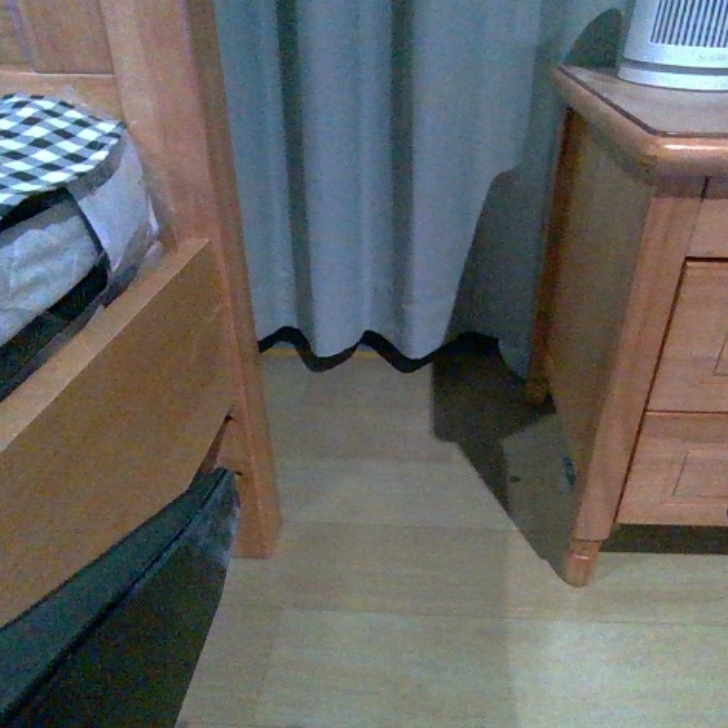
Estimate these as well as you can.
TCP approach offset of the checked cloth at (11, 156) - 300 mm
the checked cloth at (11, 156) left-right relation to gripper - Left
